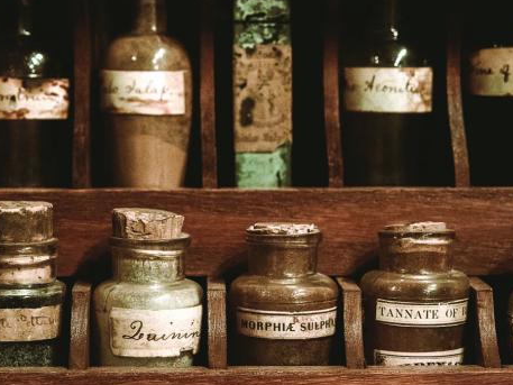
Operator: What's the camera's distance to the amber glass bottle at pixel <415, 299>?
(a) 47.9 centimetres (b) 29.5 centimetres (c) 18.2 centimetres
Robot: a
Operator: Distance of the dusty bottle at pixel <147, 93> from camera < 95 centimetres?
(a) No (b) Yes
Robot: b
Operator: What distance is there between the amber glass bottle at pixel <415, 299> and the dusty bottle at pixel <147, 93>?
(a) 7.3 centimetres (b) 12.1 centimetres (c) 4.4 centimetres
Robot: b
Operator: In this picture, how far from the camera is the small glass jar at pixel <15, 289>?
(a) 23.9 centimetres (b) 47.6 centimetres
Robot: b
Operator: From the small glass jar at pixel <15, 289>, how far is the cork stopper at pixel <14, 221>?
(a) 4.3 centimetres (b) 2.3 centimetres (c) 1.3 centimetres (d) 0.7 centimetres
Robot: b
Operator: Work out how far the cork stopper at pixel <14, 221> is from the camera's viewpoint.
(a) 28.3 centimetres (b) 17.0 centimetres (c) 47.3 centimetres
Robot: c
